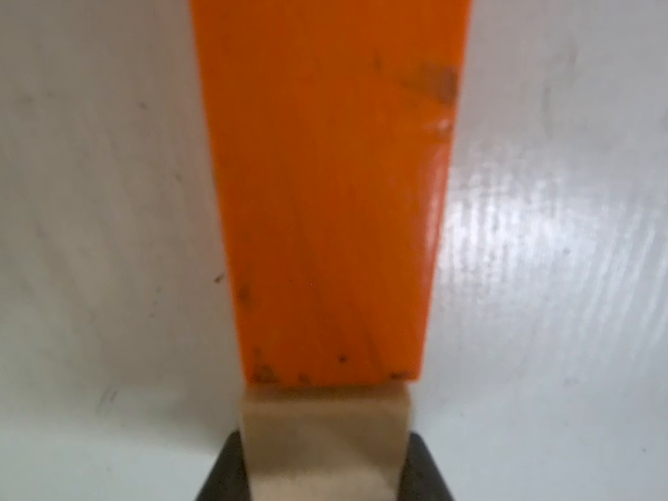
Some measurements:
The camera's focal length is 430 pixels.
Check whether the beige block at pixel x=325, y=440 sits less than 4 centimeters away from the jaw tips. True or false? True.
